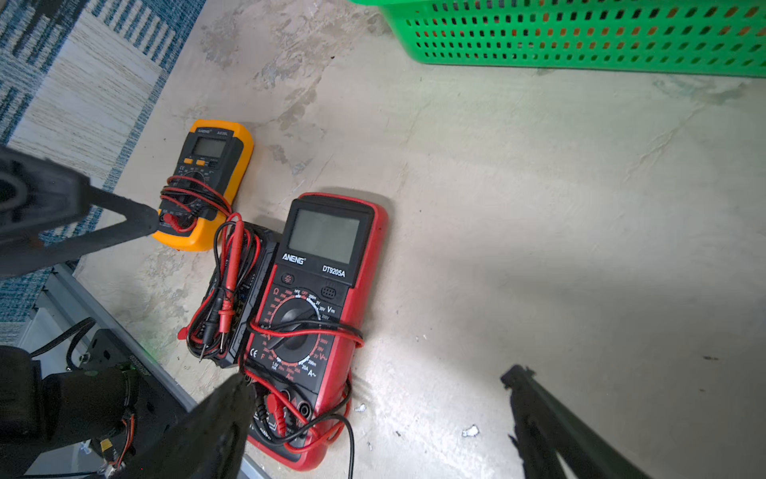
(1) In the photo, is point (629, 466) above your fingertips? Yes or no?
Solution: No.
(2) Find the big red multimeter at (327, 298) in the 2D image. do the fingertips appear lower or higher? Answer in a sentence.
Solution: The fingertips are lower in the 2D image.
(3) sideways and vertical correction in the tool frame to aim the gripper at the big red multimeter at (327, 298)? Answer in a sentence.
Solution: Move 0.040 metres to the left and 0.043 metres down.
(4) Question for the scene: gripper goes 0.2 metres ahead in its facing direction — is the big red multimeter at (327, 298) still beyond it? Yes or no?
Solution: no
